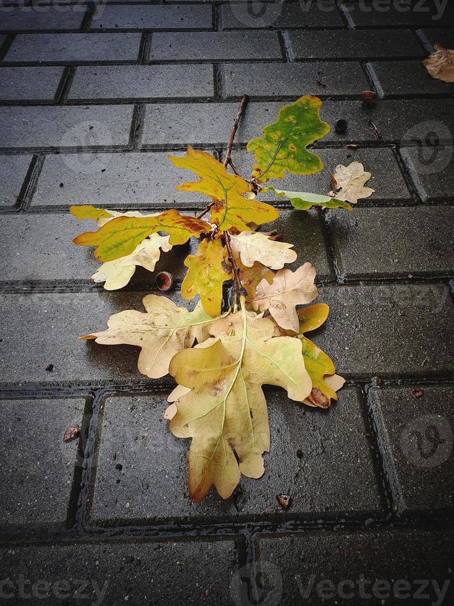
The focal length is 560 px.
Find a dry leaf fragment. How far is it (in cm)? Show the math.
Pixel: (286, 295)
Opposite edges: (261, 311), (314, 268)
Span in pixels = sqrt((314 - 261)**2 + (311 - 268)**2) = 68 px
Physical span ~ 5.2 cm
Distance = focal length * physical span / span in pixels = 560 * 5.2 / 68 = 42.8 cm
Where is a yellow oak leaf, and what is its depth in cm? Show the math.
Pixel: (232, 399)
Opposite edges: (199, 499), (260, 318)
Span in pixels = sqrt((260 - 199)**2 + (499 - 318)**2) = 191 px
Physical span ~ 13.1 cm
Distance = focal length * physical span / span in pixels = 560 * 13.1 / 191 = 38.4 cm
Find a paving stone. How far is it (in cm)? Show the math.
Pixel: (291, 426)
Opposite edges: (99, 466), (373, 459)
Span in pixels = sqrt((373 - 99)**2 + (466 - 459)**2) = 274 px
Physical span ~ 19.7 cm
Distance = focal length * physical span / span in pixels = 560 * 19.7 / 274 = 40.3 cm
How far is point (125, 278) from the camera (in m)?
0.47
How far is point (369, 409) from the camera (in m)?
0.42
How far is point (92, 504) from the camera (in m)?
0.39
